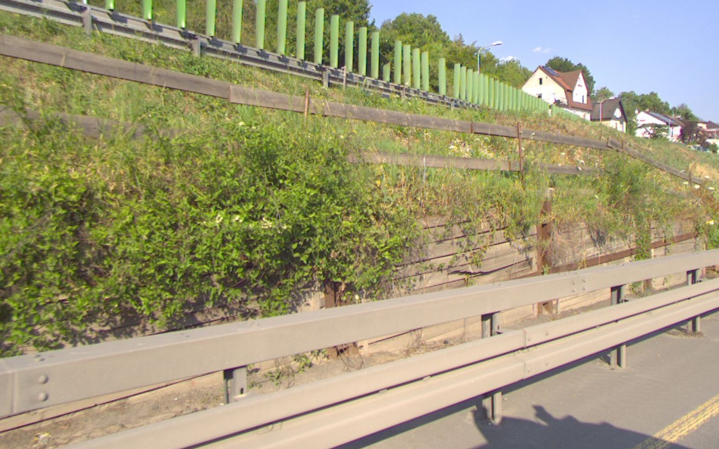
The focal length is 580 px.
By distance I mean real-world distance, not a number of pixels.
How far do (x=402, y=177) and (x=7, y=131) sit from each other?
372 cm

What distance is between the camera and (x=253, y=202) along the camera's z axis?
436 cm

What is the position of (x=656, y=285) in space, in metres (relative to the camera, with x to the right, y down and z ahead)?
(5.30, 1.04, 10.45)

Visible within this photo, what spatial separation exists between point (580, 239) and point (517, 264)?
61.7 inches

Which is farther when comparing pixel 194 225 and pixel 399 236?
pixel 399 236

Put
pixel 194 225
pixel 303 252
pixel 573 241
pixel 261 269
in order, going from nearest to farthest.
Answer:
pixel 194 225 < pixel 261 269 < pixel 303 252 < pixel 573 241

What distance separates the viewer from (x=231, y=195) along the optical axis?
4201mm

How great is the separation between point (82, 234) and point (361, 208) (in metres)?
2.42

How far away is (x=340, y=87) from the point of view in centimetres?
1394

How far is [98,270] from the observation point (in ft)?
12.6

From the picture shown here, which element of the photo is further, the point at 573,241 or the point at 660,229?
the point at 660,229

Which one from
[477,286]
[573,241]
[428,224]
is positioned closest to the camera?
[428,224]

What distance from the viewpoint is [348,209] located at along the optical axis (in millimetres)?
5156

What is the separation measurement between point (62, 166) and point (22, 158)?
310mm

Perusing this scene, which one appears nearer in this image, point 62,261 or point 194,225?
point 62,261

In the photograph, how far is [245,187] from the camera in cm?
439

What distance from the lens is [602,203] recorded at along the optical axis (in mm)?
9098

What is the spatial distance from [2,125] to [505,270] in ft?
18.3

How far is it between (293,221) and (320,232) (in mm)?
577

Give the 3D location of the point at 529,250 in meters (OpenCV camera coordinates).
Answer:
(2.22, 0.32, 7.57)

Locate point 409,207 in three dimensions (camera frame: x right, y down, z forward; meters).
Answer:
(0.50, -0.17, 5.83)

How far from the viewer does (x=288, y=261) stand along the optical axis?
15.3 ft

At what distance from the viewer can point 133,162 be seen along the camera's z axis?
12.7 ft
